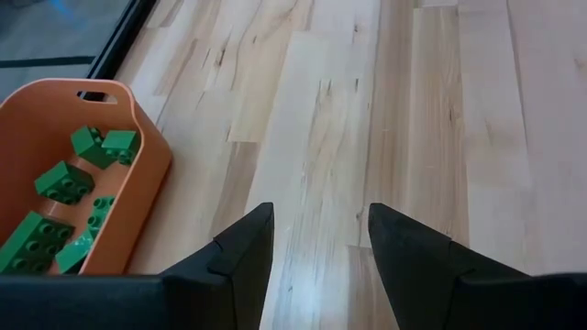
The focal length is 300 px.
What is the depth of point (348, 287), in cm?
21.3
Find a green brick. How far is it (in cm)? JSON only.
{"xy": [121, 145], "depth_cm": 27.5}
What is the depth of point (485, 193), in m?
0.220
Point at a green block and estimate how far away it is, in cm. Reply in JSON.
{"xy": [64, 183], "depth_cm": 27.6}
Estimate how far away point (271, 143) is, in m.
0.281
